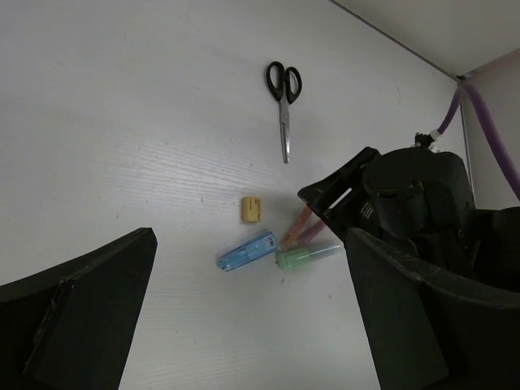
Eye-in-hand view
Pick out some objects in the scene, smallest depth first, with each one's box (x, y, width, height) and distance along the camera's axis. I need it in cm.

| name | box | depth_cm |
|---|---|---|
| yellow wooden block | [242, 197, 20, 26] | 40.9 |
| green plastic tube | [276, 240, 67, 30] | 43.1 |
| orange plastic tube | [280, 206, 32, 44] | 44.1 |
| black handled scissors | [266, 61, 36, 102] | 48.0 |

